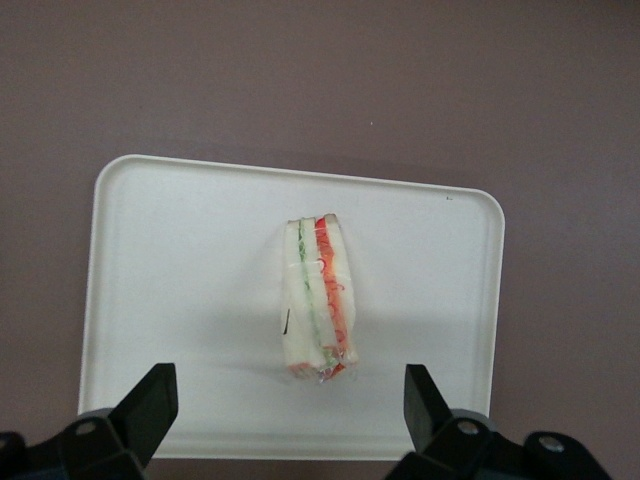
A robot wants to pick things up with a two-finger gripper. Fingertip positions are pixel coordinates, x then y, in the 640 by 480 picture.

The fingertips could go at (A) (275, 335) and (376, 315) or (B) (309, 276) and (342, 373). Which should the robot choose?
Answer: A

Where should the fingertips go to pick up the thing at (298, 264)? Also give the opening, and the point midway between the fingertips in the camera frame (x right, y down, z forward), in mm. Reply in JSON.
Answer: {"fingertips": [[279, 319], [369, 322]], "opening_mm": 72, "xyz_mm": [2, 59, 305]}

